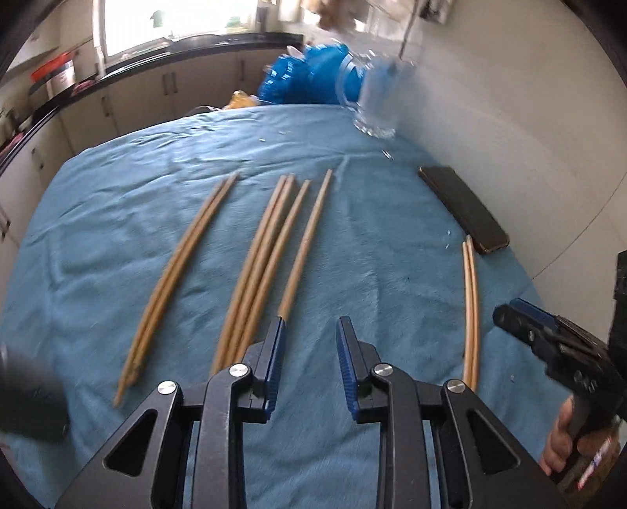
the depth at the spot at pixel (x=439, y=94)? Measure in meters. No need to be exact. 0.38
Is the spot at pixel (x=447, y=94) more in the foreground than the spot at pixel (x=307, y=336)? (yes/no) No
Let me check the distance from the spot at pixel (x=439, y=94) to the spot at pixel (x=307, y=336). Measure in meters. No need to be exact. 0.55
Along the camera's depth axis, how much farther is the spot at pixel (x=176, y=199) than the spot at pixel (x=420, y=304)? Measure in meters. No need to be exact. 0.03
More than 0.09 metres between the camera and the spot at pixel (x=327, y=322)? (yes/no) Yes
